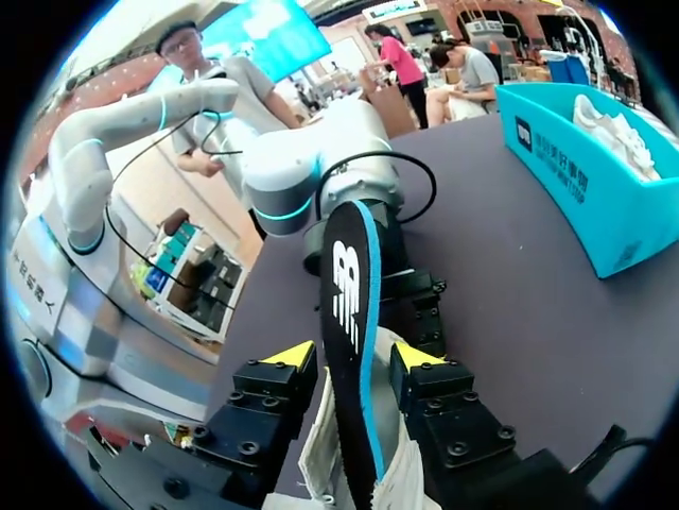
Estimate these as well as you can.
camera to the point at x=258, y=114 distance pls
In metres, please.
approx. 0.691 metres
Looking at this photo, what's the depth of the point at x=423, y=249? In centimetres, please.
approx. 31.1 centimetres
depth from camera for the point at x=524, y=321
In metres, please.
approx. 0.182 metres
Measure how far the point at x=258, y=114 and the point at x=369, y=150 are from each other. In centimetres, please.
approx. 76.7 centimetres
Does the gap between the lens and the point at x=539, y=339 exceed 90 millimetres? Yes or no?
yes
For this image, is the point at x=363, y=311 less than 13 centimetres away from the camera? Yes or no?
yes
